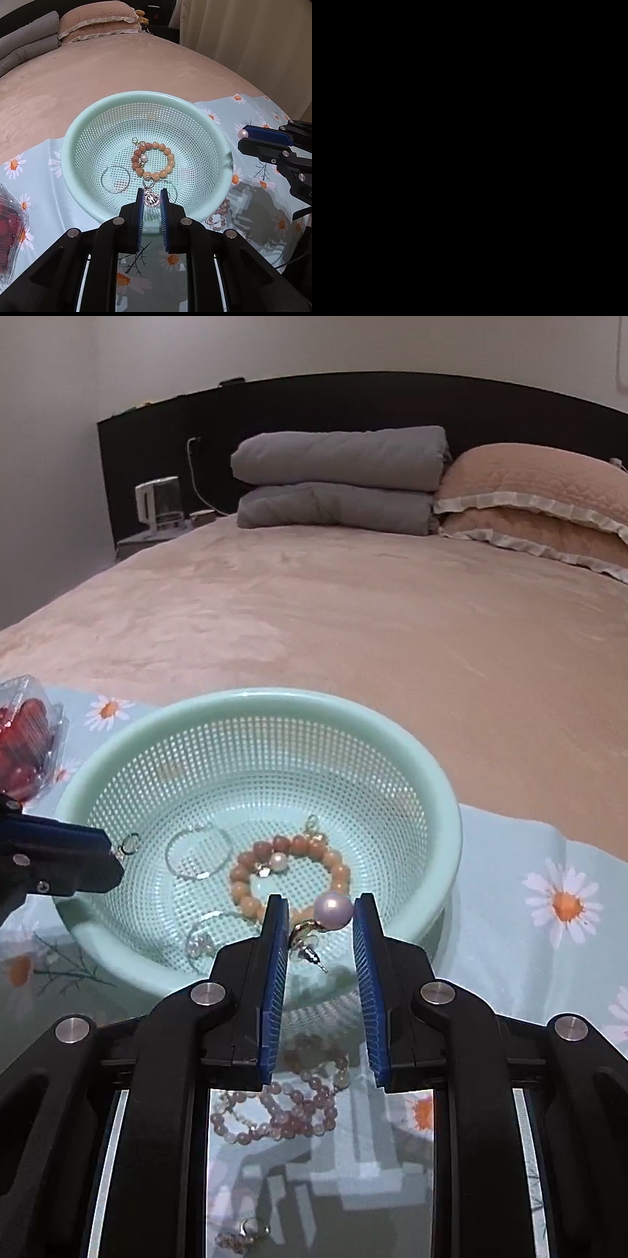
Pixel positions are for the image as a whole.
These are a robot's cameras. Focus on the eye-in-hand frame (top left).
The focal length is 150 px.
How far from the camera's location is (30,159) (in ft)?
0.641

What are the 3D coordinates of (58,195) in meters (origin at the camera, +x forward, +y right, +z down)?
(0.178, -0.142, 0.059)

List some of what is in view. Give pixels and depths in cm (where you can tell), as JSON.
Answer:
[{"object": "orange bead bracelet", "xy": [166, 166]}, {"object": "pink bead bracelet", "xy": [220, 216]}, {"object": "daisy cloth", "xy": [38, 208], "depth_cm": 16.2}, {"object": "round silver pendant", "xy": [151, 199], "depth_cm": 20.0}, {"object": "thin silver hoop", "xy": [115, 179]}, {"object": "mint basket", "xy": [211, 124], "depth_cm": 20.2}]

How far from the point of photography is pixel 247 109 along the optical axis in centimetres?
36.1

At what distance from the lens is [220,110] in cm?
33.9

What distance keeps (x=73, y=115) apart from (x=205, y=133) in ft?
0.867

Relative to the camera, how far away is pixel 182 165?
0.800ft

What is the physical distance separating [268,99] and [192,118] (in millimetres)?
595

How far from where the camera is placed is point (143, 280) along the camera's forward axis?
13.8 cm

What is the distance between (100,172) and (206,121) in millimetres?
177

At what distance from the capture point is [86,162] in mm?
188

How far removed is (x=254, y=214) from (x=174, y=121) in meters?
0.223

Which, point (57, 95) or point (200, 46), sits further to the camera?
point (200, 46)

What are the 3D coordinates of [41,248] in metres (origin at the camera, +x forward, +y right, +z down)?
(0.133, -0.164, 0.134)

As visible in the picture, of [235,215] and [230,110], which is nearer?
[235,215]

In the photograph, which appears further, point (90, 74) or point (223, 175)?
point (90, 74)

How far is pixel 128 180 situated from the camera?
0.704 ft

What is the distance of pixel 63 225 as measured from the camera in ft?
0.520
